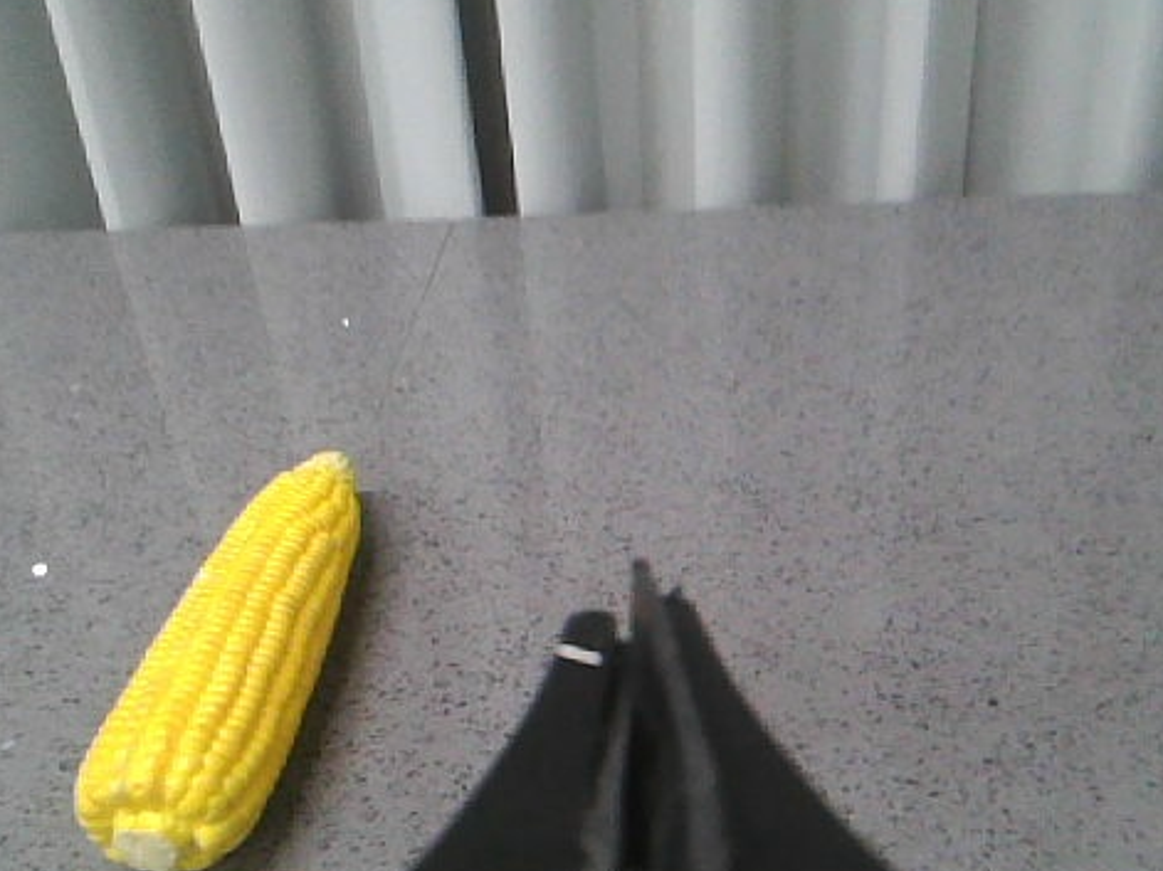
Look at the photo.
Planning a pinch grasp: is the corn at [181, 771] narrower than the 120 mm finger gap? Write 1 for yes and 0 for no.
1

